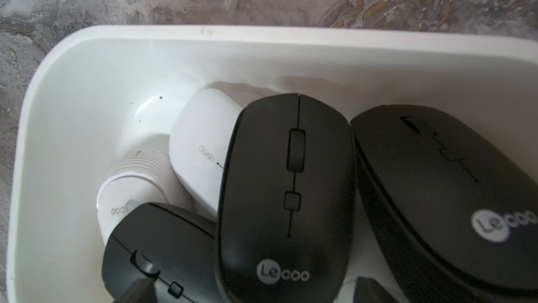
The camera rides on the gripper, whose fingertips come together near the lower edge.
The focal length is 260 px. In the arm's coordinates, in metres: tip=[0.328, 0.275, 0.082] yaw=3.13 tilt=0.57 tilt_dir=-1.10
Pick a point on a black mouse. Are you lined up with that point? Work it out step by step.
Black mouse: pixel (285, 210)
Where the gripper would land: (260, 289)
Offset right in the image ≈ 0.009 m
Offset up in the image ≈ 0.027 m
Image right, in the arm's axes = (cos(yaw), sin(yaw)) = (cos(3.13), sin(3.13)) = (-1.000, 0.012)
Image up, in the arm's axes = (-sin(yaw), cos(yaw)) = (-0.012, -1.000)
Move = offset right × image right + offset up × image up = 0.009 × (-1.000, 0.012) + 0.027 × (-0.012, -1.000) = (-0.009, -0.027) m
Goal = tip + move = (0.328, 0.275) + (-0.009, -0.027) = (0.319, 0.248) m
Length of the move = √((-0.009)² + (-0.027)²) = 0.028 m
Lined up (within 0.02 m)? 0.028 ≥ 0.02, so no
